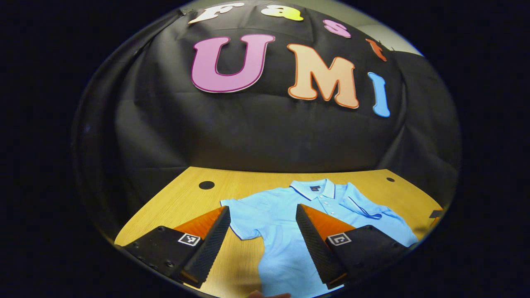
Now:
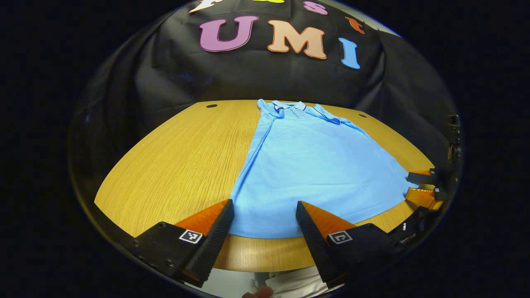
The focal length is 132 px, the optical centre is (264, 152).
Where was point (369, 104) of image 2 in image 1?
[392, 158]
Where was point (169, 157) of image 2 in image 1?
out of view
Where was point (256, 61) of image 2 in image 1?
[270, 114]
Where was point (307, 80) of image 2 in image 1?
[335, 141]
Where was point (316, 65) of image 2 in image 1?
[346, 118]
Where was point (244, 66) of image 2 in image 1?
[253, 122]
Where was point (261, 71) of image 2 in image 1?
[276, 130]
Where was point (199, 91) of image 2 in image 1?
[191, 151]
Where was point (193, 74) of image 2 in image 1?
[182, 126]
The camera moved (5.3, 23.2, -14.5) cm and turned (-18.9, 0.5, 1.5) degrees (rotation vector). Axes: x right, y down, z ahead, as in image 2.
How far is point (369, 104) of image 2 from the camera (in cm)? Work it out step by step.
Same point in image 1: (392, 158)
Lens distortion: too large to triangulate
Depth ≈ 67.2 cm
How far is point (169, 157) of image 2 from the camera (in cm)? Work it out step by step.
Same point in image 1: out of view, so can't triangulate
Depth ≈ 22.3 cm
